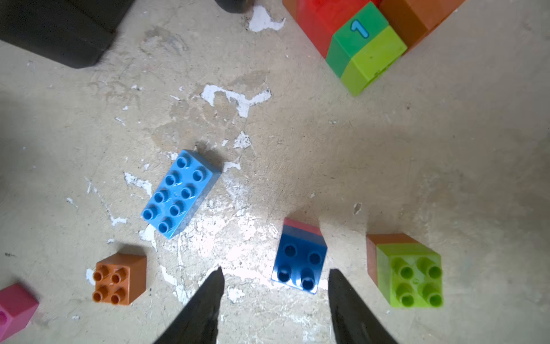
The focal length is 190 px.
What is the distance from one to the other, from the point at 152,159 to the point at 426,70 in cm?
24.5

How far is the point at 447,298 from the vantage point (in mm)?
157

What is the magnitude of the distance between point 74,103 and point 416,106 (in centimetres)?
30.6

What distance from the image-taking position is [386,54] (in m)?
0.127

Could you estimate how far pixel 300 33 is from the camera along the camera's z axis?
163mm

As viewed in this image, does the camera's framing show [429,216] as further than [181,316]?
Yes

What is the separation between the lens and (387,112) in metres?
0.158

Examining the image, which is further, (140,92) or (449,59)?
(140,92)

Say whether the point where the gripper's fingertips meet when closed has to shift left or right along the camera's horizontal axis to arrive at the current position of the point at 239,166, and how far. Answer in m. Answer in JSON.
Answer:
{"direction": "left", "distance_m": 0.031}

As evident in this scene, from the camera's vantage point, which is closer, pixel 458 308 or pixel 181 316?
pixel 181 316

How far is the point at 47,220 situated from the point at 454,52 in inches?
15.41

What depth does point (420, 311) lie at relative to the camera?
15.9cm

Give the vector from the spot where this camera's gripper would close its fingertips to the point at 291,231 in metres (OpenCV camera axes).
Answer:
(0.012, -0.011, 0.042)

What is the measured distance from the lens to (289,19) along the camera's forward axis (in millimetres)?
164

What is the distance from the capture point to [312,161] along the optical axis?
165 millimetres

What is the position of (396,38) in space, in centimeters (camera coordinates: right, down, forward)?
(8.0, -8.0, 12.6)

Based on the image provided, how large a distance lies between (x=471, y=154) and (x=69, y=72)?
14.21 inches

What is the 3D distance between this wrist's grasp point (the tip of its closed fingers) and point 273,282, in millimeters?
85

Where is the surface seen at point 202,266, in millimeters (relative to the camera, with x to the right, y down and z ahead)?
(-65, 81, 177)

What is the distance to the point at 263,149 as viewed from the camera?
16.8 centimetres

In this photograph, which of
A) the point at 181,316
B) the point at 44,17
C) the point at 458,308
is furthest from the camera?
the point at 458,308

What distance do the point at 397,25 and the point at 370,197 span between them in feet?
0.397

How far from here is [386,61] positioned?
0.127m

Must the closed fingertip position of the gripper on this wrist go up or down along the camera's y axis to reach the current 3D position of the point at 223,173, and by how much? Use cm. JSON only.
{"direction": "up", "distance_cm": 4.8}

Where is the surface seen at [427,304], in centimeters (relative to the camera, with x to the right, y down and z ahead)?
(9.7, 7.8, 12.1)

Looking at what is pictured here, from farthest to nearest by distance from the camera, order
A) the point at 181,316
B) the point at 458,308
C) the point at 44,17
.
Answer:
1. the point at 458,308
2. the point at 44,17
3. the point at 181,316

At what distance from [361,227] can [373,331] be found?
0.359 feet
